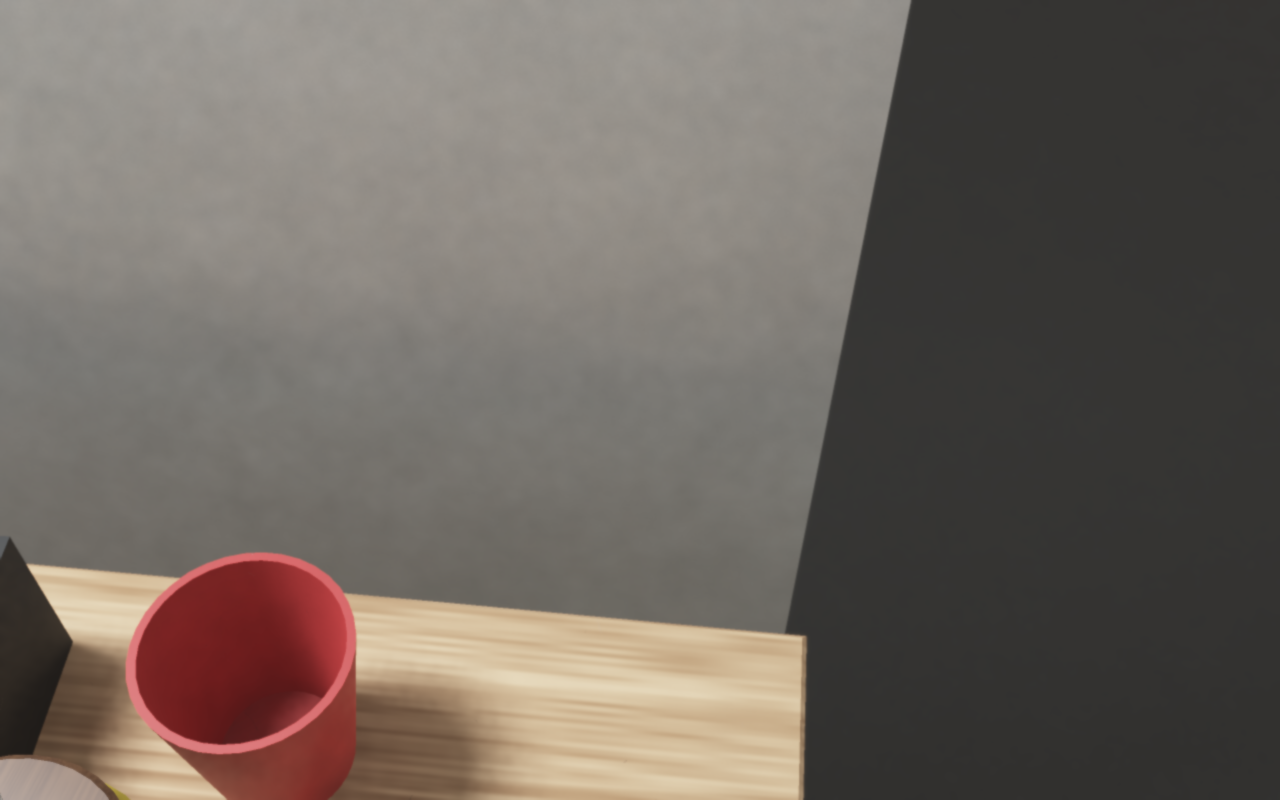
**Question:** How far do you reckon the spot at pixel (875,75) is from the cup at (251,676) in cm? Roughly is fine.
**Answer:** roughly 32 centimetres

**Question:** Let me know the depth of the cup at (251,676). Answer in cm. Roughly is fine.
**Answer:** roughly 52 centimetres

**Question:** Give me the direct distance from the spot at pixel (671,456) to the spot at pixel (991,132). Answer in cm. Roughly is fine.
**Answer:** roughly 139 centimetres

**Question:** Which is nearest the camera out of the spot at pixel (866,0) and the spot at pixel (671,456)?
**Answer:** the spot at pixel (866,0)

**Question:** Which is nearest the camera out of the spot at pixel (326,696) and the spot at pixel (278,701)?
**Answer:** the spot at pixel (326,696)

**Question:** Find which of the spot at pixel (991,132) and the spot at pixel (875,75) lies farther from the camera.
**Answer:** the spot at pixel (991,132)

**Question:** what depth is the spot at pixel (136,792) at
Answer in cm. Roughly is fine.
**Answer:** roughly 51 centimetres

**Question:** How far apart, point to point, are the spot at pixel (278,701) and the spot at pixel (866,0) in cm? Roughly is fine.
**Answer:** roughly 34 centimetres

